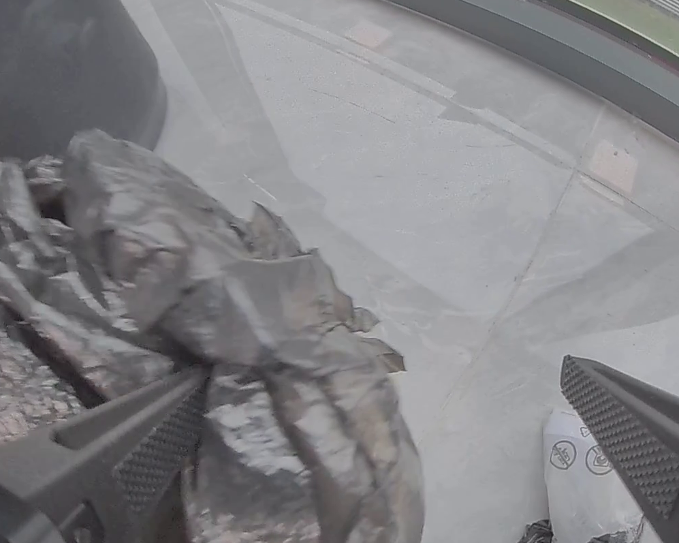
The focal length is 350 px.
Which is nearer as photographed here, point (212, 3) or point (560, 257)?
point (560, 257)

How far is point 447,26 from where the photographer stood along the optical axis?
380mm

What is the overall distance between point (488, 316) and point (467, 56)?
12.43 inches

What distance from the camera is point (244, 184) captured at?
1.125 ft

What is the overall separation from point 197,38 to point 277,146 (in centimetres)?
26.1

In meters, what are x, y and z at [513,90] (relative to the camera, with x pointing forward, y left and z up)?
(0.340, -0.203, 0.205)

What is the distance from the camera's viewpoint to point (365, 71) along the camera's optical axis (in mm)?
371

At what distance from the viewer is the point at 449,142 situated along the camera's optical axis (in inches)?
13.04

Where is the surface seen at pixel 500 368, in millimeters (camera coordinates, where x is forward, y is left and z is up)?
(271, -127, -84)

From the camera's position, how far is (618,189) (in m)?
0.289

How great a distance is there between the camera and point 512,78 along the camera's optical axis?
0.346m

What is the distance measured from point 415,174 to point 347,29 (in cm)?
24.9

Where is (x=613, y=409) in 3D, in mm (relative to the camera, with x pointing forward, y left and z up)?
(67, -61, -36)

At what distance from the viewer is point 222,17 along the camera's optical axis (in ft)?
1.425

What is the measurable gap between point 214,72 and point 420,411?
442mm

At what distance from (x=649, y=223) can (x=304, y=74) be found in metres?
0.423

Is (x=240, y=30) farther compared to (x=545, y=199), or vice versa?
(x=240, y=30)

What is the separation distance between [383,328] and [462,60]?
0.329m

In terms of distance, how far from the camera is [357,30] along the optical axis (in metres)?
0.396

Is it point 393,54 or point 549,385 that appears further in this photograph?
point 393,54

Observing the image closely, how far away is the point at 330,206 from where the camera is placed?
0.325m
